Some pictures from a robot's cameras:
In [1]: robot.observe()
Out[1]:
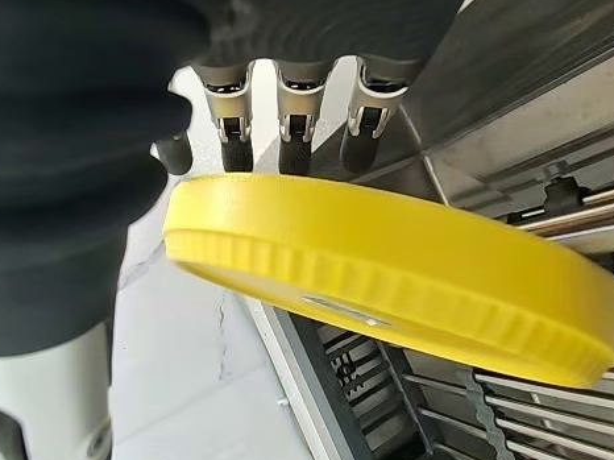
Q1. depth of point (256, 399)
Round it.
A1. 19 inches from the camera.

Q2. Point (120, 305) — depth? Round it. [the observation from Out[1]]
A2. Estimated at 17 inches.

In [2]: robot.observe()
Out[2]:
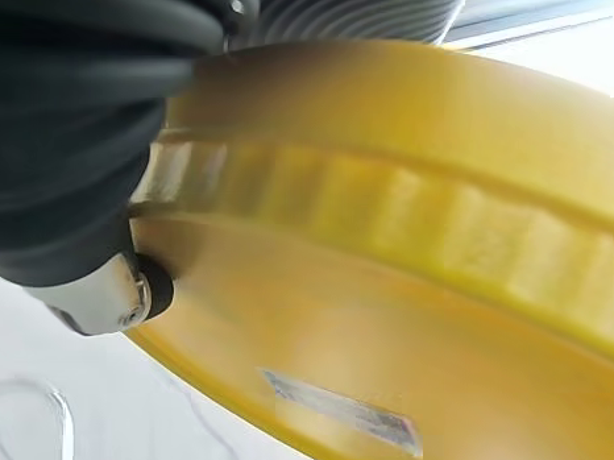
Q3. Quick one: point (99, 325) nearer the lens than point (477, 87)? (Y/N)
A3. N

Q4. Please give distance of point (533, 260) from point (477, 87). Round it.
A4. It comes to 1 inch.

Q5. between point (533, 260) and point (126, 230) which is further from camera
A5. Point (126, 230).

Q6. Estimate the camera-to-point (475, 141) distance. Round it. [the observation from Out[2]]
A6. Point (475, 141) sits about 3 inches away.

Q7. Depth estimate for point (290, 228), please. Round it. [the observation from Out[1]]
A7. Roughly 4 inches from the viewpoint.

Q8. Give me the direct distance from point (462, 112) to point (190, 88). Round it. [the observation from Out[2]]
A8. ~2 inches

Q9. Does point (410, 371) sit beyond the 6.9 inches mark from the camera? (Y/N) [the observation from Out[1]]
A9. Y

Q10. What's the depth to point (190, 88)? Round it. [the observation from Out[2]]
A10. Close to 3 inches.

